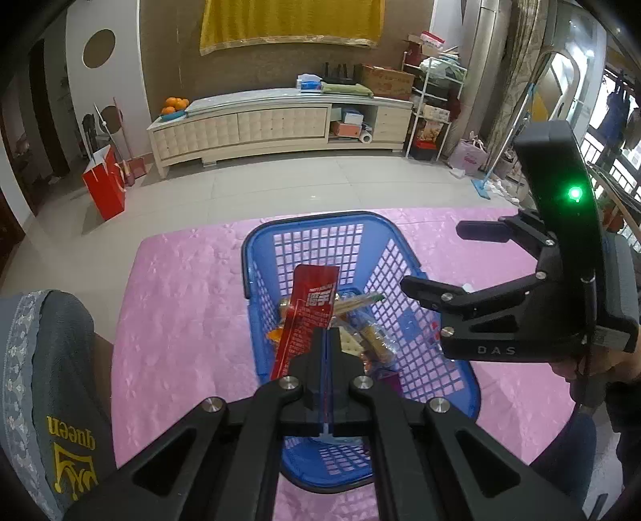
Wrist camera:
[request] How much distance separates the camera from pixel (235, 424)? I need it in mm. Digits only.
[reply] 61
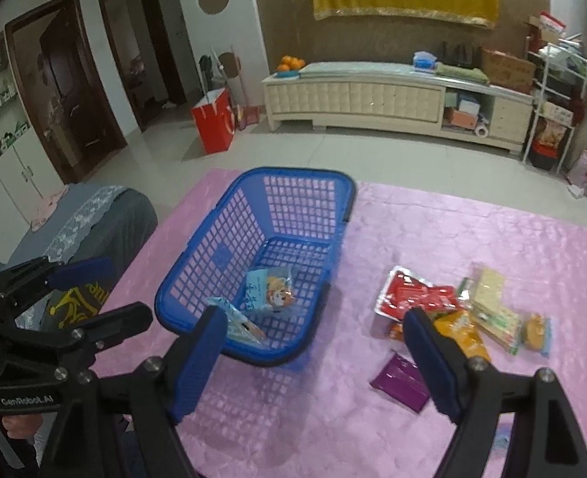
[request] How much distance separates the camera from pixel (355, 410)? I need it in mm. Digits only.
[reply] 260
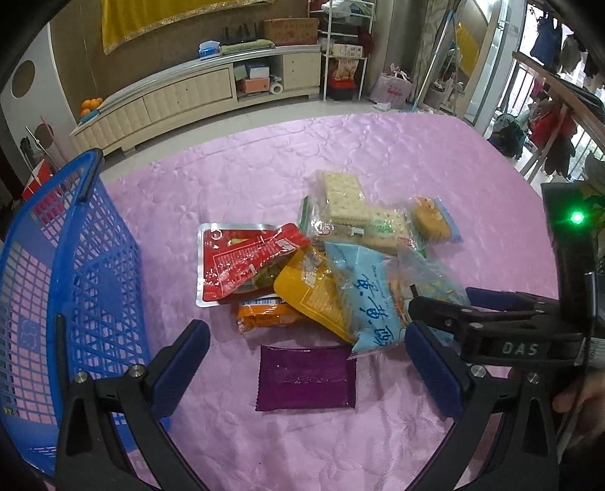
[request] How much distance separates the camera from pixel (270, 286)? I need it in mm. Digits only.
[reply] 190
